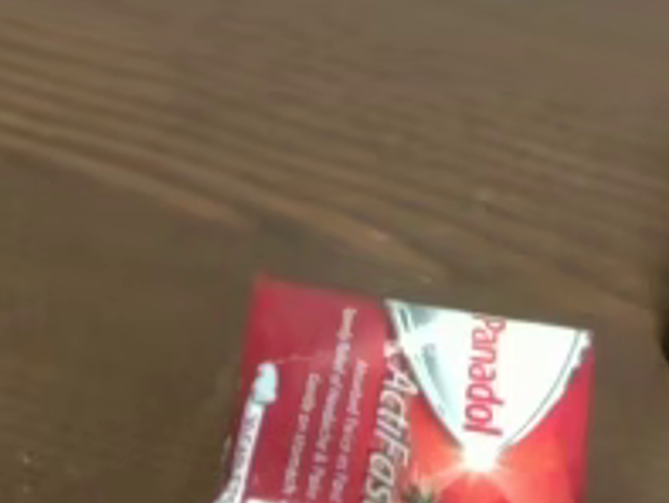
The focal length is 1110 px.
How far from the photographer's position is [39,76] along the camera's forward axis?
0.379 m

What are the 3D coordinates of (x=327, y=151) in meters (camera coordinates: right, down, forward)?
(-0.001, -0.033, 0.365)

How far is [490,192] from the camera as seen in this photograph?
358 mm

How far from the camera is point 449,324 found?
266 millimetres

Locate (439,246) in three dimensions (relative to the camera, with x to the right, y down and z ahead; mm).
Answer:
(33, -2, 338)

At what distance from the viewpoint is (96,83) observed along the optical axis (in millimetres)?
380

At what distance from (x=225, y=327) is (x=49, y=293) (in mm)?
48

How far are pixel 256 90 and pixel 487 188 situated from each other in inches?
3.46

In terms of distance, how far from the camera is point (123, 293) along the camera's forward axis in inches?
12.46

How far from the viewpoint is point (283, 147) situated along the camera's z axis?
36.4 cm

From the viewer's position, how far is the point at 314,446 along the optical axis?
0.244m

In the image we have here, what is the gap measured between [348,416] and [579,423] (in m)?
0.052

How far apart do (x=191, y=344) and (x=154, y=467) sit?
0.038 metres

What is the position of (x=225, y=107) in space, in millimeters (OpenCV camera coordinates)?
(-35, -49, 377)

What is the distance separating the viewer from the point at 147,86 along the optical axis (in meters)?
0.381

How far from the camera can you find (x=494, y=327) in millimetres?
265
